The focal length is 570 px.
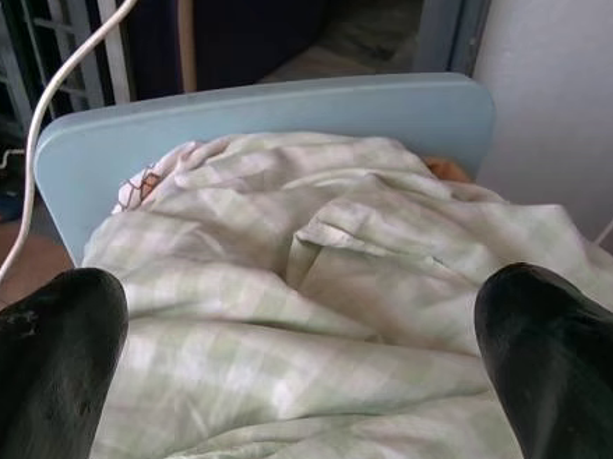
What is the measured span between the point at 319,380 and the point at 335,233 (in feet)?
0.328

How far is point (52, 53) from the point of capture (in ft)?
3.781

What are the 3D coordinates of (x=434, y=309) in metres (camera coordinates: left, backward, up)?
(-0.057, -0.255, -0.035)

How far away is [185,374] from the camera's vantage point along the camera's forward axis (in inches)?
9.20

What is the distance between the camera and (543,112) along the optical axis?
0.830 m

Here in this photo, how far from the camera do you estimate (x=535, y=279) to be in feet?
0.306

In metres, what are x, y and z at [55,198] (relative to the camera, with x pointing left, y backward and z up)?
(0.185, -0.411, 0.023)

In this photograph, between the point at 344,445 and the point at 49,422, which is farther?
the point at 344,445

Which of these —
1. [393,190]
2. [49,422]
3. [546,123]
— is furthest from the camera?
[546,123]

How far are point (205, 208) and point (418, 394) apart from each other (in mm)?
195

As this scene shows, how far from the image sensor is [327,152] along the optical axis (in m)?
0.393

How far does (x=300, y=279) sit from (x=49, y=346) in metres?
0.224

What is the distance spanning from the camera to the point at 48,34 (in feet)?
3.722

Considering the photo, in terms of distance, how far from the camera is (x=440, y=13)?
0.764 metres

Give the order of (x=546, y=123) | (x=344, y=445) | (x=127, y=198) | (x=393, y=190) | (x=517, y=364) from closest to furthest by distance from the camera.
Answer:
1. (x=517, y=364)
2. (x=344, y=445)
3. (x=393, y=190)
4. (x=127, y=198)
5. (x=546, y=123)

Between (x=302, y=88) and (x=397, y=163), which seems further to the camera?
(x=302, y=88)

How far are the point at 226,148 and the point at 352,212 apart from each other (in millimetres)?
152

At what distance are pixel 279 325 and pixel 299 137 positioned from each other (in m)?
0.209

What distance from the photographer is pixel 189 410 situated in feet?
0.752

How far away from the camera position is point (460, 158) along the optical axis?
0.493 meters

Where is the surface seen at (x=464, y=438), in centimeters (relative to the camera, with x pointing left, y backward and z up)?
(-5.3, -19.1, -7.0)

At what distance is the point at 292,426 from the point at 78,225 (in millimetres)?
283

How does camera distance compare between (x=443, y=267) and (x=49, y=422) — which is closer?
(x=49, y=422)
